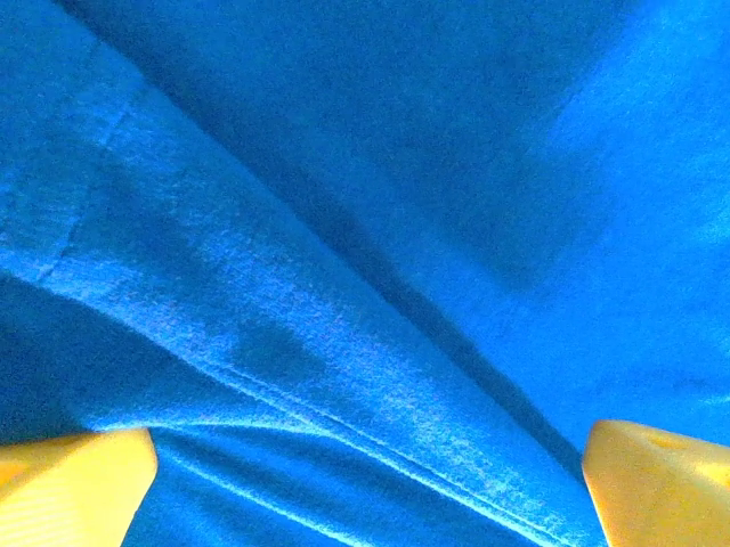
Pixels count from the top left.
Can you tell how much farther the camera is from pixel (486, 492) than from pixel (260, 98)? Answer in a sentence. Subtracting the depth of pixel (260, 98) from that of pixel (486, 492) gives 1.2 inches.
Pixel (386, 503) vs pixel (124, 201): is the first one nearer the camera? No
What's the camera depth reading for the t-shirt at (342, 284)? Answer in a sentence. The distance from the camera to the t-shirt at (342, 284) comes out to 3.6 inches.
What's the depth of pixel (145, 298) in this frame? Answer in a sentence. From the look of it, pixel (145, 298) is 3.1 inches from the camera.
Looking at this photo, what's the depth of pixel (541, 377)? Answer in a sentence. The z-distance from the camera to pixel (541, 377) is 5.0 inches.
Camera distance of pixel (625, 98)? Answer in a sentence. In this image, the depth of pixel (625, 98) is roughly 4.0 inches.
what is distance between pixel (386, 503) and the t-shirt at (342, 284)
Answer in a sentence. Pixel (386, 503) and the t-shirt at (342, 284) are 2.5 inches apart.
How far apart are pixel (486, 492) and pixel (145, 298) in real space, point to point? Answer in a sentence. The distance of pixel (486, 492) from pixel (145, 298) is about 3.6 inches.
